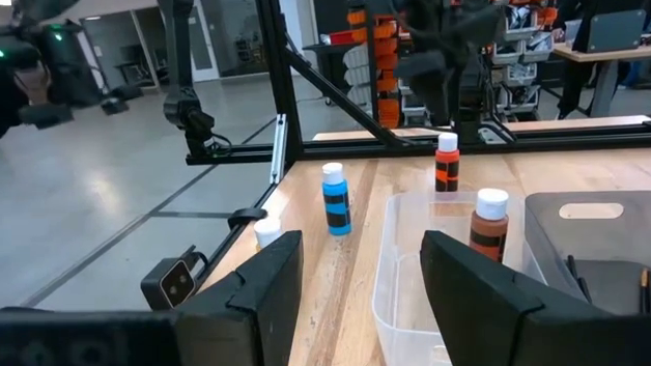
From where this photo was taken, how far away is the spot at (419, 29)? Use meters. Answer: 0.421 m.
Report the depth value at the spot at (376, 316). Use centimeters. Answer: Roughly 25.0 cm.
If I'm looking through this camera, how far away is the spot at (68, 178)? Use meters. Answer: Depth: 3.653 m.
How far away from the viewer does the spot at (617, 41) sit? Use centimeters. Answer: Close to 178.2 cm.
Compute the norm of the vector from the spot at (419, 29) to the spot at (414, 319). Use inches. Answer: It comes to 13.5 in.
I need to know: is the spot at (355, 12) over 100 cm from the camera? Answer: yes
